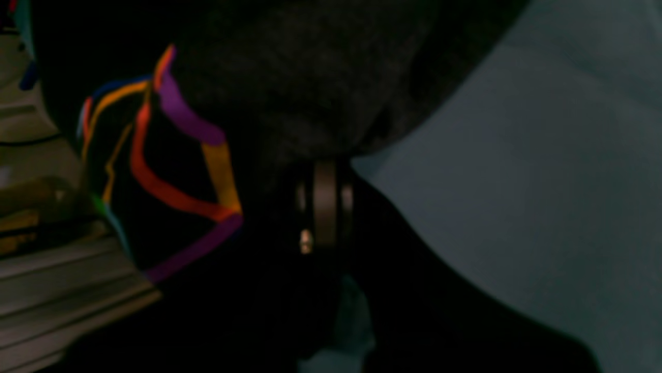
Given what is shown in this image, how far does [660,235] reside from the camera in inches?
6.02

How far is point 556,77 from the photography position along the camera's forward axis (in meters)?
0.174

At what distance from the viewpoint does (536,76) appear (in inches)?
6.90

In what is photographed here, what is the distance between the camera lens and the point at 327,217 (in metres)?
0.087
